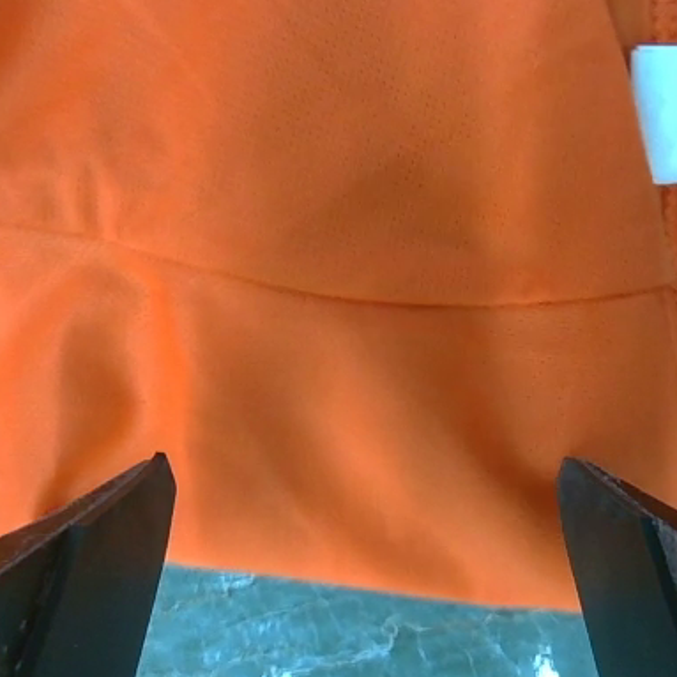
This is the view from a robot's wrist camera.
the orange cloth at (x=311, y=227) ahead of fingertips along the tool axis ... 3.2 cm
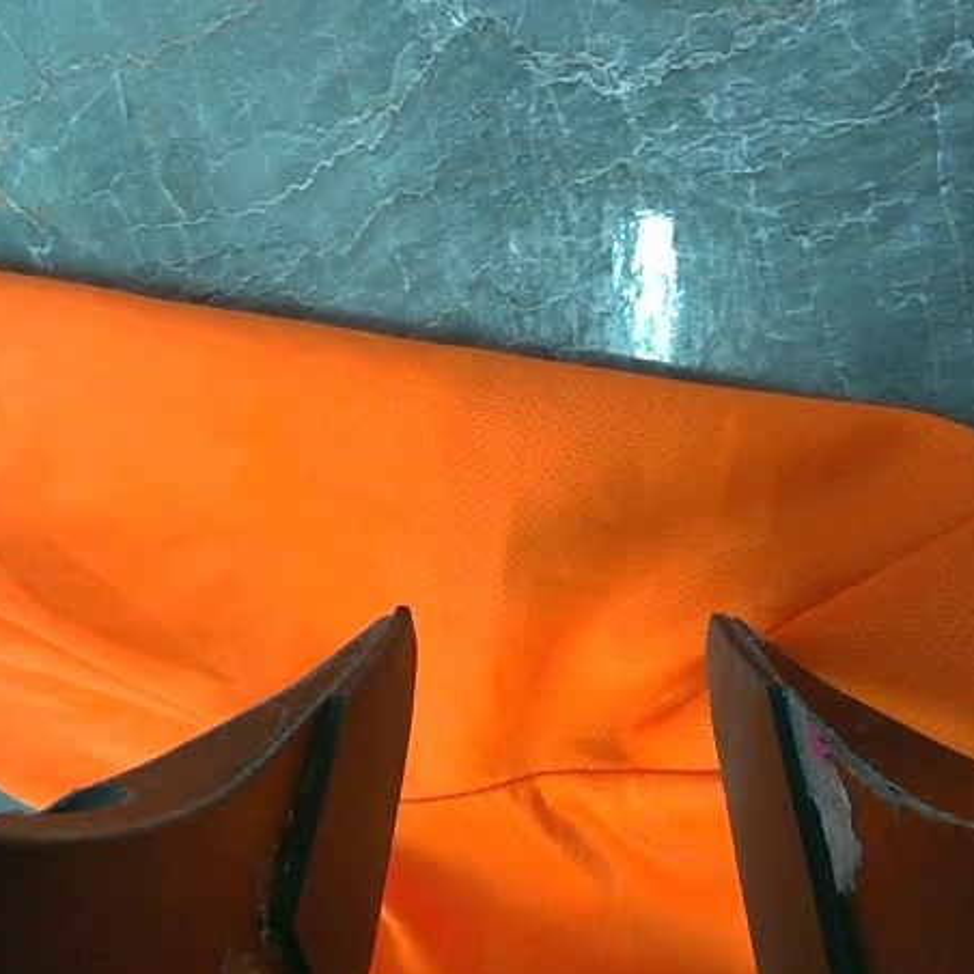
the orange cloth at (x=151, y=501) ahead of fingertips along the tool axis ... 7.6 cm
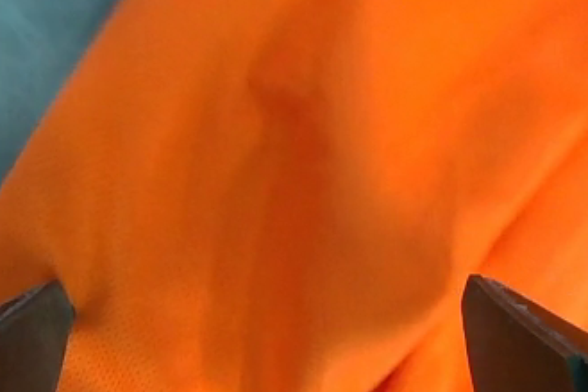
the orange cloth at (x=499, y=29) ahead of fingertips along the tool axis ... 5.6 cm
